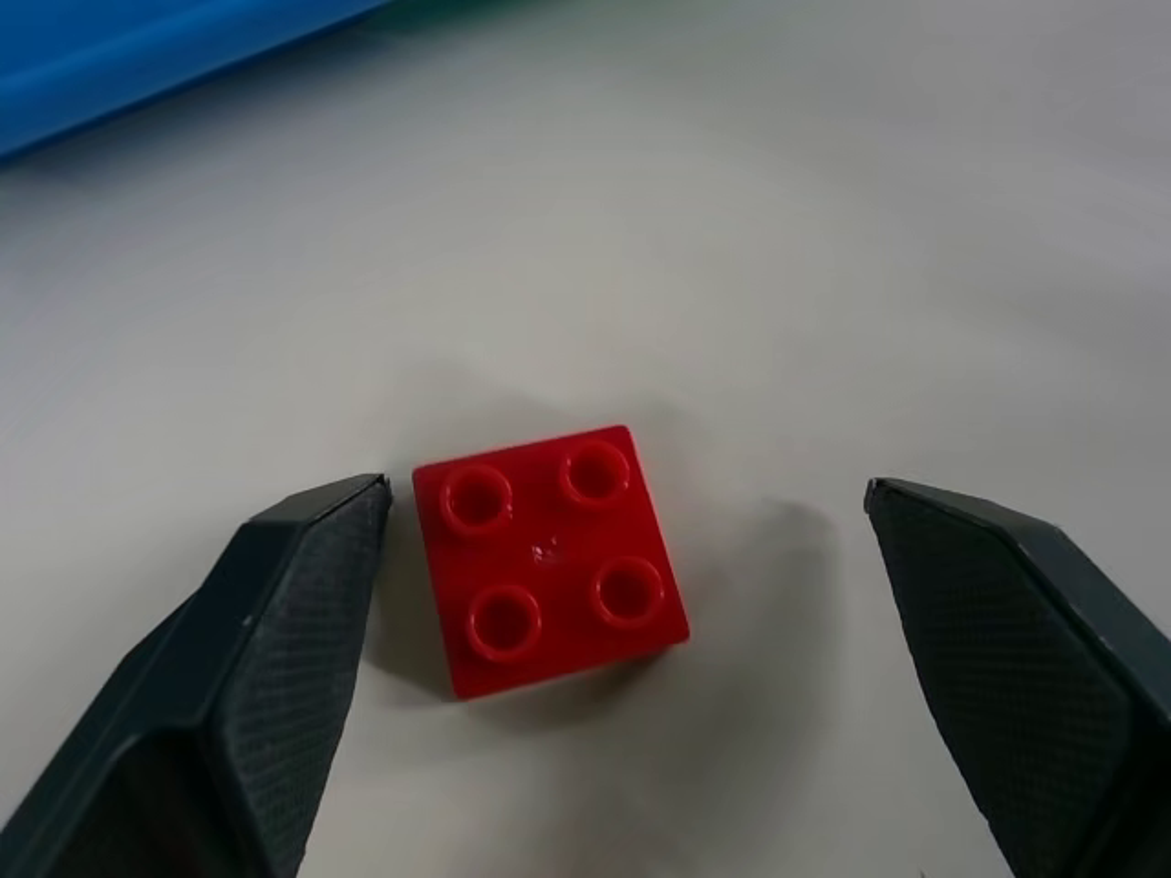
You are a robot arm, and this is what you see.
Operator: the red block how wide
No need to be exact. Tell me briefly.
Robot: Probably around 3 centimetres.
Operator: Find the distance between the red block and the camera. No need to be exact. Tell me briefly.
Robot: Looks like 10 centimetres.
